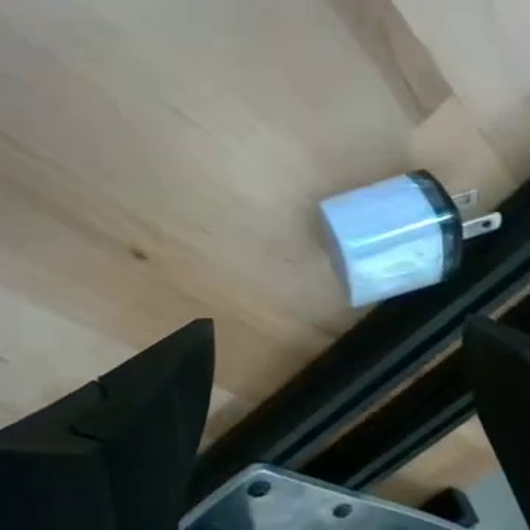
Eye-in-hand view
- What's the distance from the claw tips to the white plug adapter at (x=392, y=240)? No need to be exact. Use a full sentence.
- The straight-line distance between the gripper tips and the white plug adapter at (x=392, y=240) is 5 cm.
